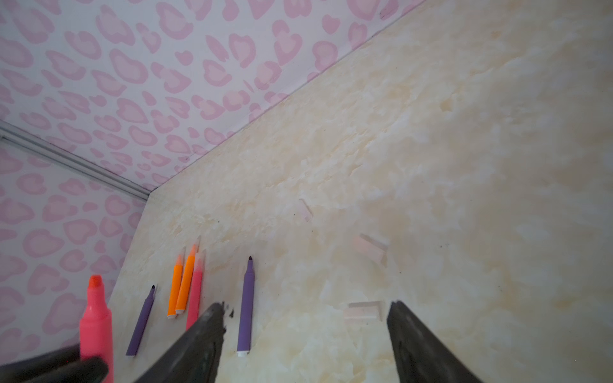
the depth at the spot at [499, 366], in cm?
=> 16.3 cm
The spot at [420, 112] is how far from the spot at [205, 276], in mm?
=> 439 mm
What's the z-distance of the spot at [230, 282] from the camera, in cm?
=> 35.8 cm
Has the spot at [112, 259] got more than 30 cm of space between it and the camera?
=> Yes
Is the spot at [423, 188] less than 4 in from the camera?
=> No
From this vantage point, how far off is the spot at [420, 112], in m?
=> 0.297 m
